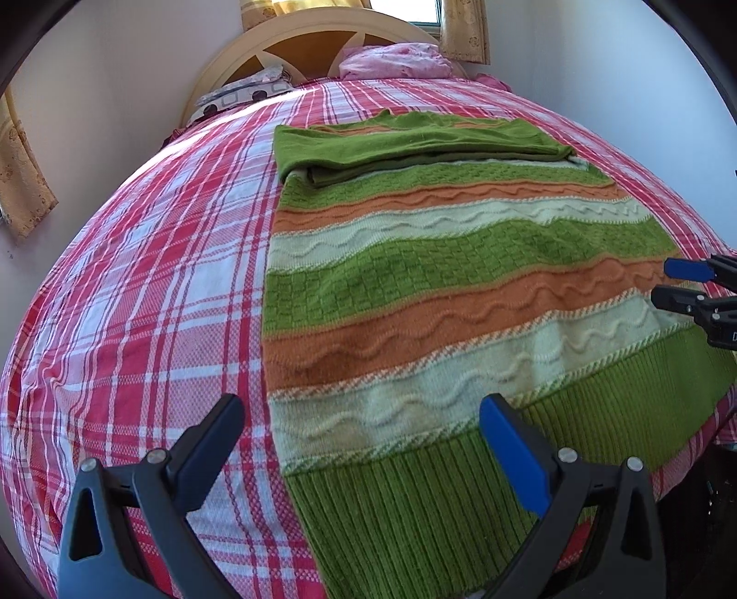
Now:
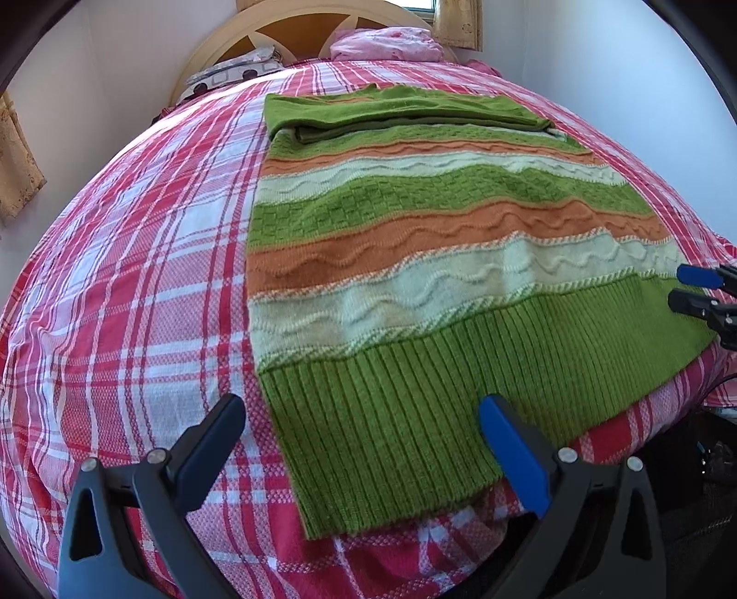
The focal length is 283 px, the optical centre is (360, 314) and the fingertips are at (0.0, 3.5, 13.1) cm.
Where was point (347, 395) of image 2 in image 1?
[373, 500]
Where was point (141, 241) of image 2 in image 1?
[149, 299]
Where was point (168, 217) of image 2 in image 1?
[177, 273]
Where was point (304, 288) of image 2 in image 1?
[326, 385]
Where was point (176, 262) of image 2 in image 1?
[188, 335]
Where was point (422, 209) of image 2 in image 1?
[450, 287]
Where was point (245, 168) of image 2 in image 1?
[255, 216]
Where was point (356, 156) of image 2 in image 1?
[375, 210]
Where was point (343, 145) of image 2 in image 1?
[360, 192]
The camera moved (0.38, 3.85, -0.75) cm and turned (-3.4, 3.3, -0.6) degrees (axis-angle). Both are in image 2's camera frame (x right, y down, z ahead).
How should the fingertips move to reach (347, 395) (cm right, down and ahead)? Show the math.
In image 1: (373, 500)
Lens distortion: too large to triangulate
Depth ≈ 11.0 cm
Right of the camera ≈ -0.5 cm
Down from the camera ≈ 3.3 cm
Offset = (right, down, depth) - fingertips = (-0.5, 3.3, 11.0) - (0.0, 3.5, 13.1) = (-0.5, -0.2, -2.1) cm
Between the fingers? yes
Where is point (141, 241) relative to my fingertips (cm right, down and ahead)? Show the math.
In image 1: (149, 299)
Lens distortion: too large to triangulate
Depth ≈ 18.7 cm
Right of the camera ≈ -19.3 cm
Down from the camera ≈ -6.4 cm
Offset = (right, down, depth) - fingertips = (-19.3, -6.4, 18.7) - (0.0, 3.5, 13.1) = (-19.3, -9.9, 5.6) cm
Between the fingers? no
